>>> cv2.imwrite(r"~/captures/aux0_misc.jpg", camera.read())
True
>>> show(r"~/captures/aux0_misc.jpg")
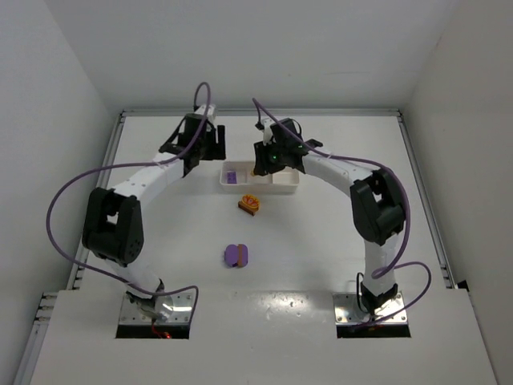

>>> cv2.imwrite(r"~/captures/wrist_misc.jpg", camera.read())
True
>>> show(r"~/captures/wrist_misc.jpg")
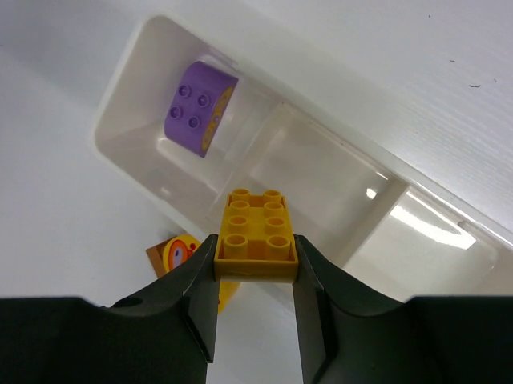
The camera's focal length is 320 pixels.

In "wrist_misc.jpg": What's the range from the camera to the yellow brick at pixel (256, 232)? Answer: 13.5 centimeters.
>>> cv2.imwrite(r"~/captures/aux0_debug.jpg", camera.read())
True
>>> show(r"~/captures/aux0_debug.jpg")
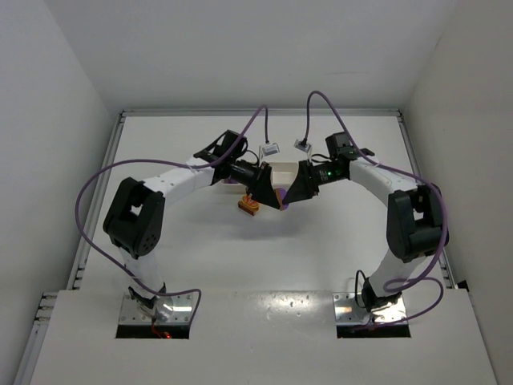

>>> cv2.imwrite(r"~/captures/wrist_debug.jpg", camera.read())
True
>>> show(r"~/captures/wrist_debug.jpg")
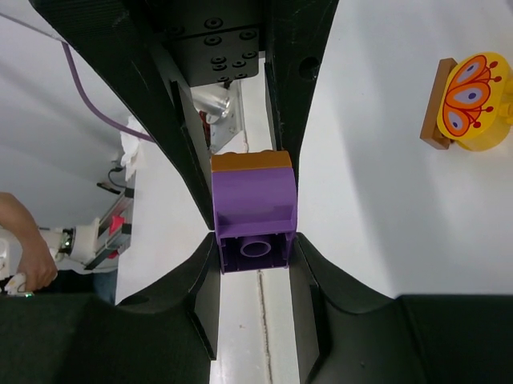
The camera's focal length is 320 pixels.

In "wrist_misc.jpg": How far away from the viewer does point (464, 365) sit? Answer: 3.0 centimeters.
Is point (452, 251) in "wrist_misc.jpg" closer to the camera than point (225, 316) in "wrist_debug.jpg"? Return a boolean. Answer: True
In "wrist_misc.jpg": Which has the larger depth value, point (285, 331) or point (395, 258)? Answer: Point (285, 331).
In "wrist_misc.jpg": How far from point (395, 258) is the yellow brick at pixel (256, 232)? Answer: 12.3 centimeters.
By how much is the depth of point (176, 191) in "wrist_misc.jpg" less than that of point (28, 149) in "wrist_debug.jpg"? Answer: 102.2 centimeters.
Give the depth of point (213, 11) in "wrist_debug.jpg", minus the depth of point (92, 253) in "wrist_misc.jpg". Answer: -17.2 centimeters.
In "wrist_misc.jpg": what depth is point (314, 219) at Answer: 22.3 centimeters.
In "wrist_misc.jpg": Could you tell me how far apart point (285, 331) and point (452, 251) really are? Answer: 13.2 centimeters.
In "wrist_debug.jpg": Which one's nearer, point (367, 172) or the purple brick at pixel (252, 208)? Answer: The purple brick at pixel (252, 208).
